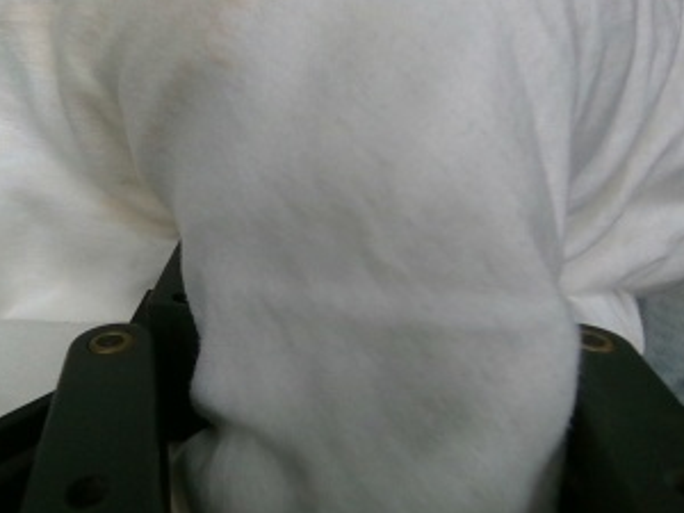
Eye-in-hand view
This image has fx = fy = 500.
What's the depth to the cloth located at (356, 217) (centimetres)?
6.6 centimetres
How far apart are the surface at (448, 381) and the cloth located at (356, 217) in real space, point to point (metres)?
0.024 metres
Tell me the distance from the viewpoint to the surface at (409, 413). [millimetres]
65 millimetres
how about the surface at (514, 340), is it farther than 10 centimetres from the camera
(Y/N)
N
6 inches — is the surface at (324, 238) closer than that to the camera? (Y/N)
Y
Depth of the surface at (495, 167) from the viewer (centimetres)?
6.6 centimetres
